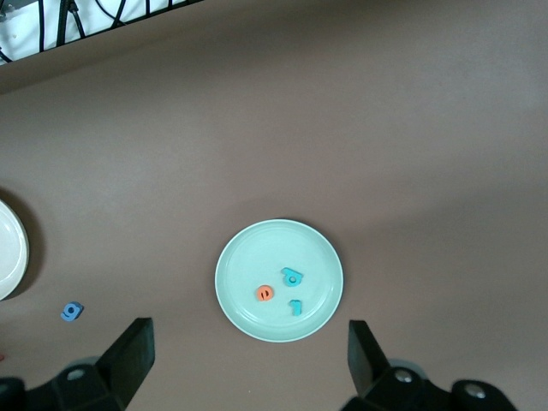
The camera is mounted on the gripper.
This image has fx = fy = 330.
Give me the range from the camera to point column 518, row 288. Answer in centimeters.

52.8 cm

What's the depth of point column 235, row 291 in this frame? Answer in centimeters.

53.5 cm

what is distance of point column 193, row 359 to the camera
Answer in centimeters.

56.0 cm

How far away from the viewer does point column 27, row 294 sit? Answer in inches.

21.8 in

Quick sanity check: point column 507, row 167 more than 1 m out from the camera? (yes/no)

No

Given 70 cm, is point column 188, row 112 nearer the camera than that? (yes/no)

Yes

